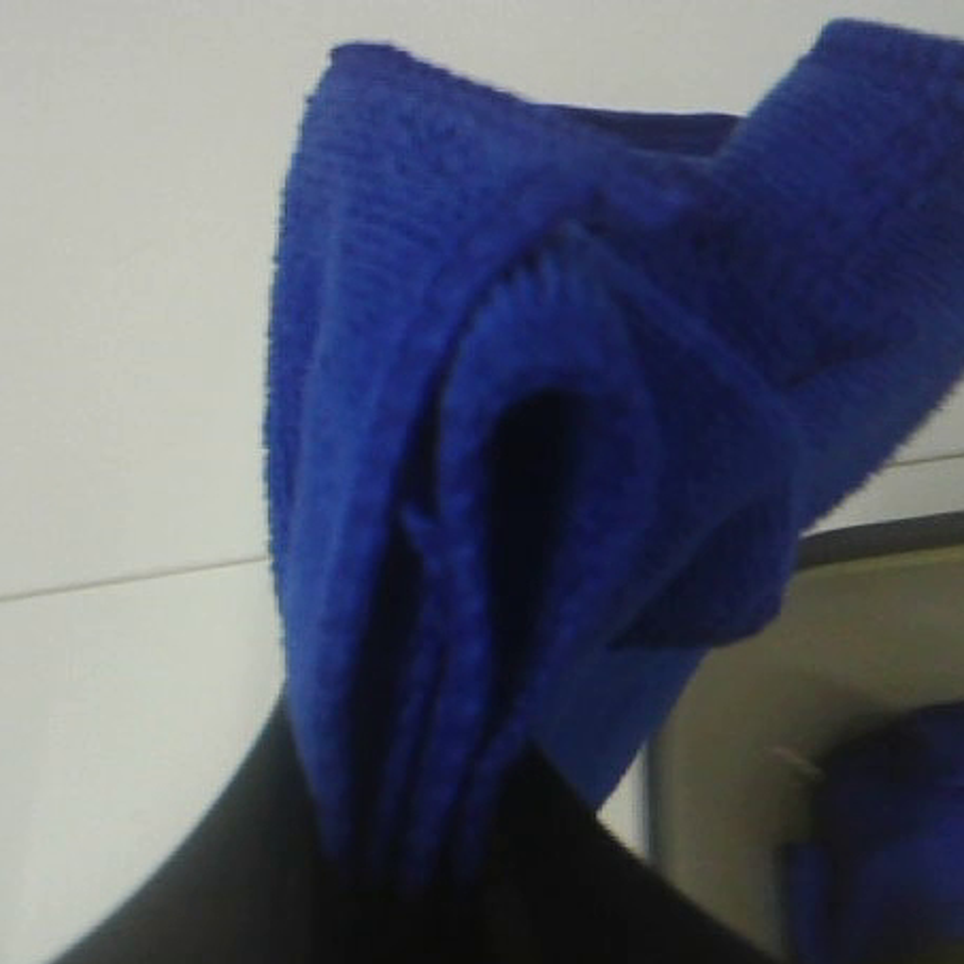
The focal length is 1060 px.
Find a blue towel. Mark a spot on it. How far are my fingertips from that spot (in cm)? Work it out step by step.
Where the fingertips would meet: pixel (374, 750), depth ≈ 12.0 cm
Blue towel: pixel (928, 860), depth ≈ 35.0 cm
Ahead = object depth − fingertip depth = 35.0 − 12.0 = 23.0 cm
Right of the fingertips ≈ 18.1 cm
Down from the fingertips ≈ 9.5 cm
Straight-line distance = √(ahead² + right² + down²) = √(23.0² + 18.1² + 9.5²) = 30.8 cm
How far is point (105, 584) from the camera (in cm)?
63.4
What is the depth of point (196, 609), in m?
0.60
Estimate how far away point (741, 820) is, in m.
0.36
